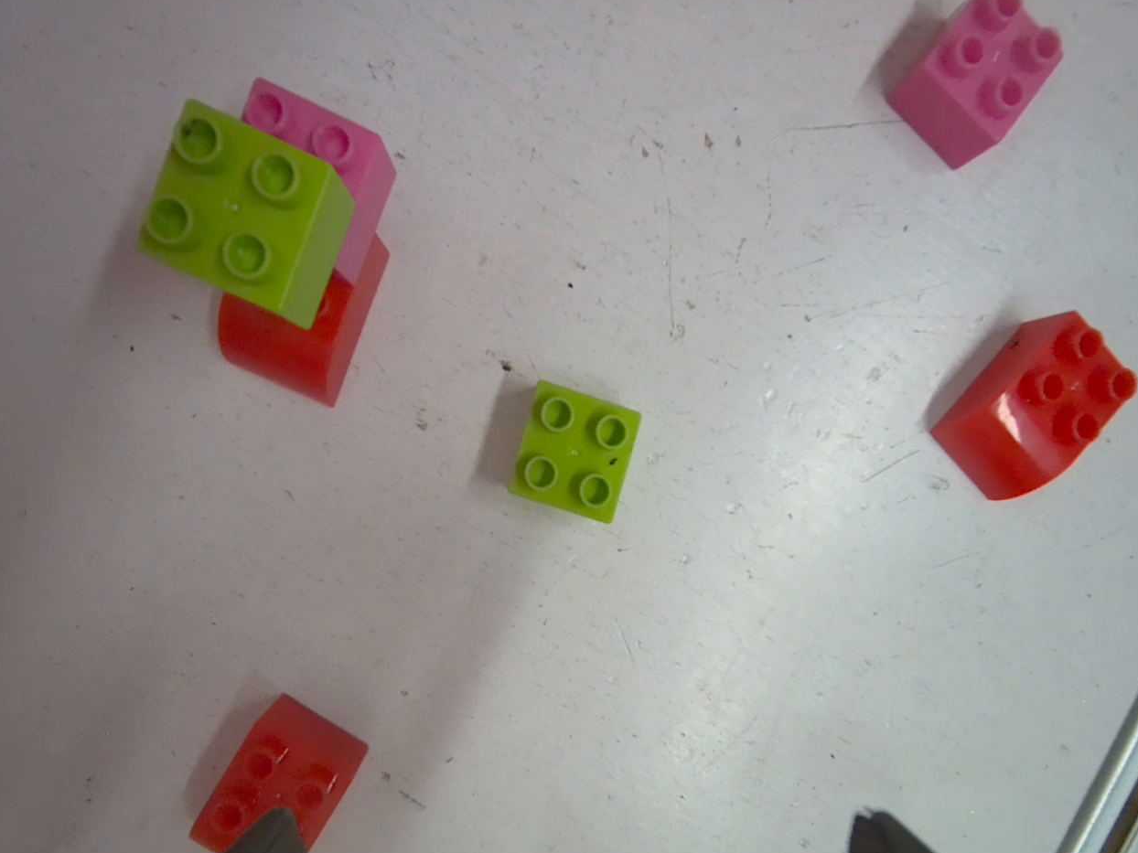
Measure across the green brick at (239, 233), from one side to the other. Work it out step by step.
True size ≈ 3.1 cm
Opposite edges: (215, 285), (283, 141)
Size in the image = √((283 - 215)² + (285 - 141)²) = 159 px
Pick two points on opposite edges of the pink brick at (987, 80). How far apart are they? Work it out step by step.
True size ≈ 3.1 cm
Opposite edges: (936, 40), (1024, 110)
Size in the image = √((1024 - 936)² + (110 - 40)²) = 112 px
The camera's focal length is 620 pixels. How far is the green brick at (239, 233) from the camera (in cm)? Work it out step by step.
Depth = focal length × true size / size in the image = 620 × 3.1 / 159 = 12.1 cm
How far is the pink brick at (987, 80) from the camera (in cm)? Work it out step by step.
Depth = focal length × true size / size in the image = 620 × 3.1 / 112 = 17.2 cm
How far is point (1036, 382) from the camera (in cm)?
18.1
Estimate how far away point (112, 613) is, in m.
0.185
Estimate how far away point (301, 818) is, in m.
0.174
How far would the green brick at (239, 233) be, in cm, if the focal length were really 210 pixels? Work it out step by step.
Depth = focal length × true size / size in the image = 210 × 3.1 / 159 = 4.1 cm
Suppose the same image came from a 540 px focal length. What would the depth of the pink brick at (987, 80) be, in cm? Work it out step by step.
Depth = focal length × true size / size in the image = 540 × 3.1 / 112 = 14.9 cm
